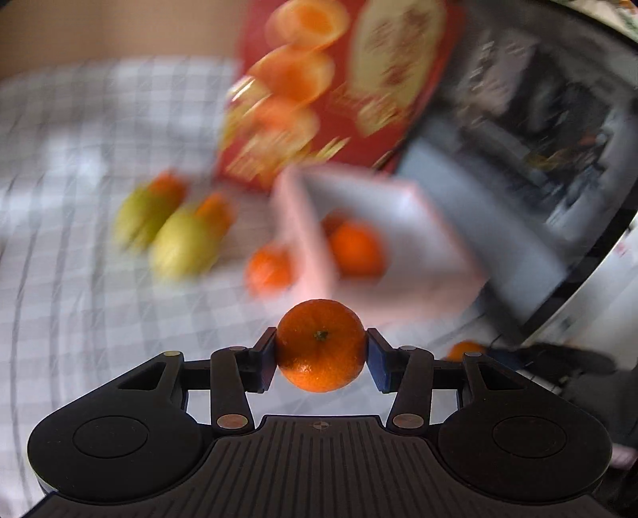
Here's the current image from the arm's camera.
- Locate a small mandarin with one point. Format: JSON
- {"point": [270, 271]}
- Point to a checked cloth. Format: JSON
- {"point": [80, 279]}
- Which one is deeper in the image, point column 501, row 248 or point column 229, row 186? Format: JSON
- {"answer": "point column 229, row 186"}
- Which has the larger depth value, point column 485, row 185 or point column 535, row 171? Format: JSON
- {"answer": "point column 485, row 185"}
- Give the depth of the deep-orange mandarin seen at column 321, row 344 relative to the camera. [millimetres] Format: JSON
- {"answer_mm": 125}
